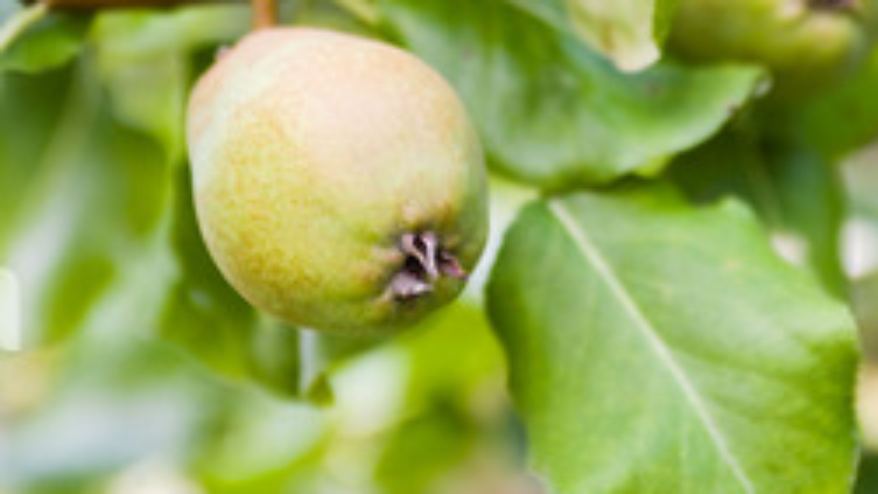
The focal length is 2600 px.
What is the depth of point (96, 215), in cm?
51.0
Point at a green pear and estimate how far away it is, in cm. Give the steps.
Position in the image: (337, 180)
Endpoints: (229, 50), (439, 306)
Apparent size = sqrt((439 - 229)**2 + (306 - 50)**2) = 331 px
Physical size ~ 4.8 cm
Distance from the camera = focal length * physical size / apparent size = 2600 * 4.8 / 331 = 37.7 cm
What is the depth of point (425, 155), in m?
0.373
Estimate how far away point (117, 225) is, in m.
0.510
